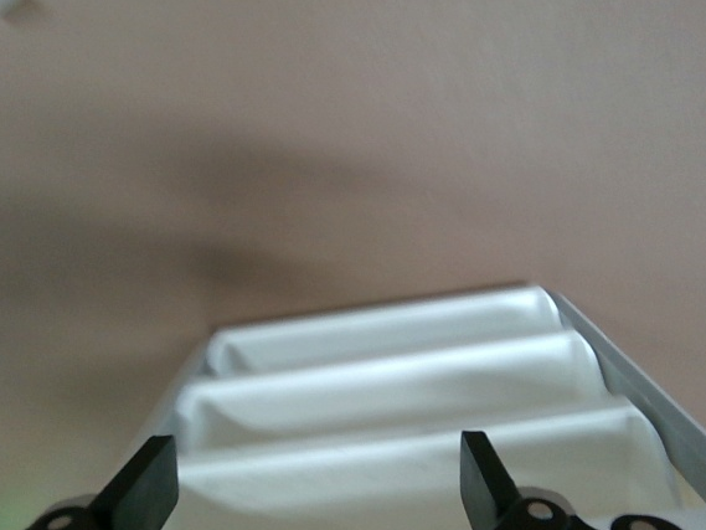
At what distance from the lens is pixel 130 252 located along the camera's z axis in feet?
1.188

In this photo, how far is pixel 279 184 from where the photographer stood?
1.129ft

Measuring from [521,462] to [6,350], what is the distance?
400mm

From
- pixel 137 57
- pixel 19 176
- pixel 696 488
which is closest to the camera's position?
pixel 696 488

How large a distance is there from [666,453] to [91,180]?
38.3 cm

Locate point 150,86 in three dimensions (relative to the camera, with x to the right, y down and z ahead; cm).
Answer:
(-13.7, -12.1, 32.2)

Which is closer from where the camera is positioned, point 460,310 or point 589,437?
point 589,437

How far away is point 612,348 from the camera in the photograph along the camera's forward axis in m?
0.276

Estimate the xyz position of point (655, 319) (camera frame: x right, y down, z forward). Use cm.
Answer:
(23.9, 4.3, 37.7)

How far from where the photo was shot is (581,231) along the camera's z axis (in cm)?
35.4

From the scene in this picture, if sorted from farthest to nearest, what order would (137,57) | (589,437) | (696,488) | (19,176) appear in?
1. (19,176)
2. (137,57)
3. (589,437)
4. (696,488)

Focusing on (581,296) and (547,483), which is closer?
(547,483)

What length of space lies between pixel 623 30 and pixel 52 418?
1.745 feet

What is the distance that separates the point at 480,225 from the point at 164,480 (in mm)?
276

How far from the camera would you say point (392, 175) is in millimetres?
341

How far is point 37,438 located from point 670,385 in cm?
54.5

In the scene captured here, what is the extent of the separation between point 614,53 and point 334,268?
0.240 meters

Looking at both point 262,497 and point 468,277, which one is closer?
point 262,497

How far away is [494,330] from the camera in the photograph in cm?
35.6

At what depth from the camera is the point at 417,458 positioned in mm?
239

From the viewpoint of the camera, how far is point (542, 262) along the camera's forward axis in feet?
1.188

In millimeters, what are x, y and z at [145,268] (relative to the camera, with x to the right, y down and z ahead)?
(-159, 3, 367)

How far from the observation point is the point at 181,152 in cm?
33.7
